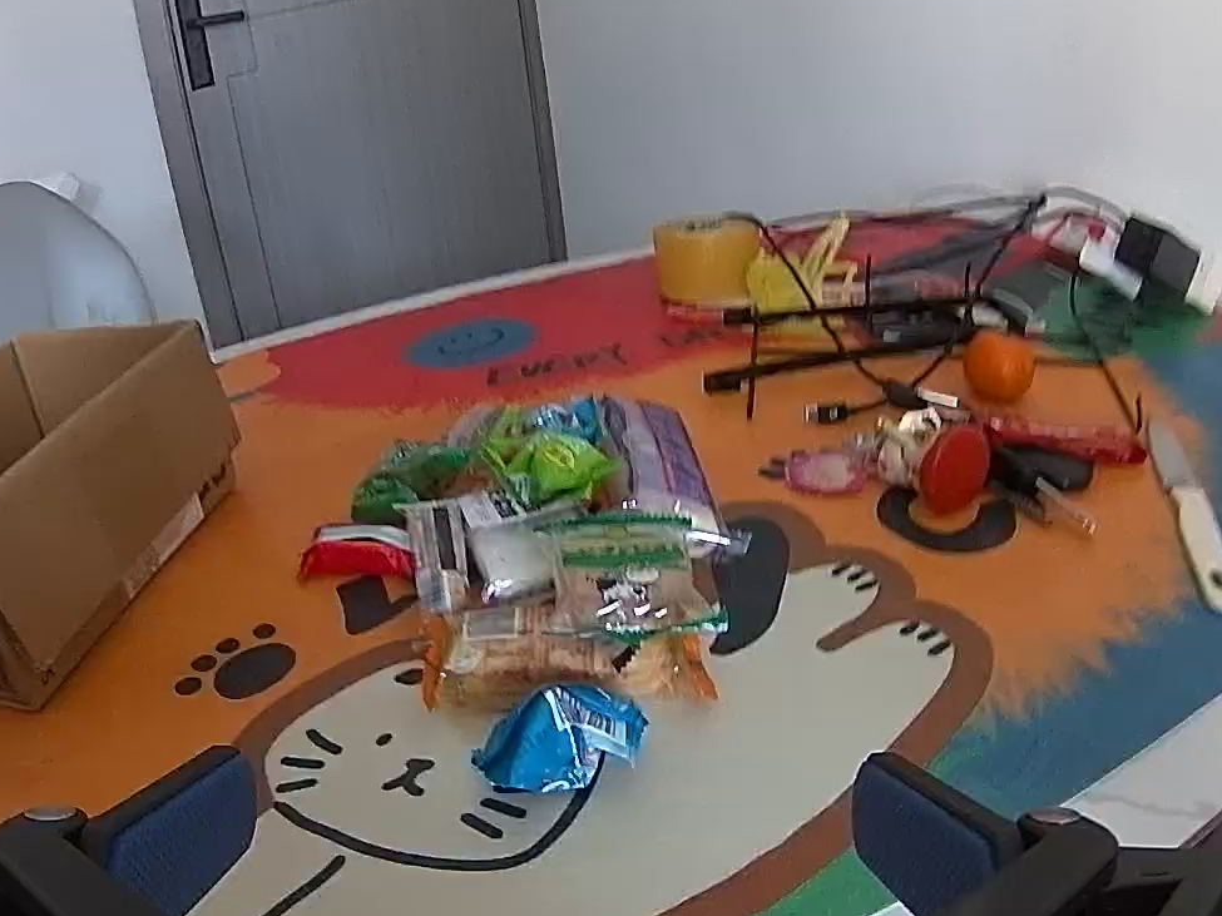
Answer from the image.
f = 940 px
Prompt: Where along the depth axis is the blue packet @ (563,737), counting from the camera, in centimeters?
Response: 29.6

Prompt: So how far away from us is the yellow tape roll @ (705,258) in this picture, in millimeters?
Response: 652

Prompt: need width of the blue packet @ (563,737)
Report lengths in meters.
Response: 0.037

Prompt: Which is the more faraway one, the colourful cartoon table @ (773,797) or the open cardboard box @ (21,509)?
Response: open cardboard box

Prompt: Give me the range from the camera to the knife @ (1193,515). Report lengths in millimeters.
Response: 375

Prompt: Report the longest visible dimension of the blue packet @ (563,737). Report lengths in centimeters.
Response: 5.3

